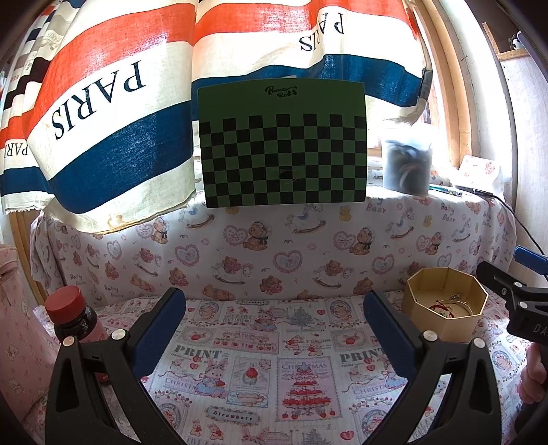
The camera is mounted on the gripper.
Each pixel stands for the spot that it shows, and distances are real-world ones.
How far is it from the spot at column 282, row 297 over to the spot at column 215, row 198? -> 16.2 cm
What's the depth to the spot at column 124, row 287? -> 28.3 cm
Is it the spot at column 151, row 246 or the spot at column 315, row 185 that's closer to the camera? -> the spot at column 315, row 185
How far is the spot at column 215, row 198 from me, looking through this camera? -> 21.5 cm
